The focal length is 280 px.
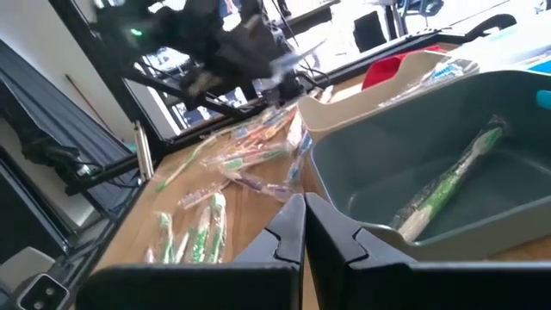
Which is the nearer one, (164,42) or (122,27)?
(122,27)

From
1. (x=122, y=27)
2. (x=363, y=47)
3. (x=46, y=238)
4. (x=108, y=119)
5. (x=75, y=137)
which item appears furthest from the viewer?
(x=108, y=119)

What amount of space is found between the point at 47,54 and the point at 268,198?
3.944 metres

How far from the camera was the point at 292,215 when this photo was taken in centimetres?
8.2

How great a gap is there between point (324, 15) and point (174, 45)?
877 mm

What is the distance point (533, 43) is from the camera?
14.94 inches

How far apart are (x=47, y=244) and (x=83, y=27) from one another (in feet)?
8.068

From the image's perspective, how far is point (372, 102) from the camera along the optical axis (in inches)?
16.18

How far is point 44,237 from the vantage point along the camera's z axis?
2.235 metres

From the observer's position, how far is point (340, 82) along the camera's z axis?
2.193ft

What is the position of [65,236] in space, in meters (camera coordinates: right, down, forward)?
(-1.933, 0.729, 2.465)

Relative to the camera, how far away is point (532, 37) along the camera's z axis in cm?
37.7

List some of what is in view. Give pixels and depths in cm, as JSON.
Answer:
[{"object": "green handle", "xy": [448, 186], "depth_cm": 23.9}]

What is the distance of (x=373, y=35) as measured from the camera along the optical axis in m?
3.115

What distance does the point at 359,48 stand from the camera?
322.0 centimetres

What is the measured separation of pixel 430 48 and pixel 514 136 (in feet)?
1.305

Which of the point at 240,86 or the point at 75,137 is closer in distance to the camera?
the point at 240,86

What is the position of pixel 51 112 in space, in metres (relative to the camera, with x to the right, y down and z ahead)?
(-2.052, -0.378, 2.460)
